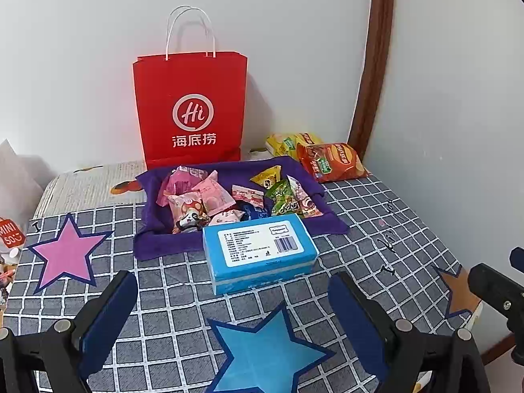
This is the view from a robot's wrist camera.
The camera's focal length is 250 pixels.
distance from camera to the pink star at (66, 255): 36.6 cm.
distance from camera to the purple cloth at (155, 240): 37.4 cm.
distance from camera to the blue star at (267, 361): 26.2 cm.
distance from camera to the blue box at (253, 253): 33.4 cm.
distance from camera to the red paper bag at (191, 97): 45.2 cm.
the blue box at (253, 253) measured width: 9.9 cm.
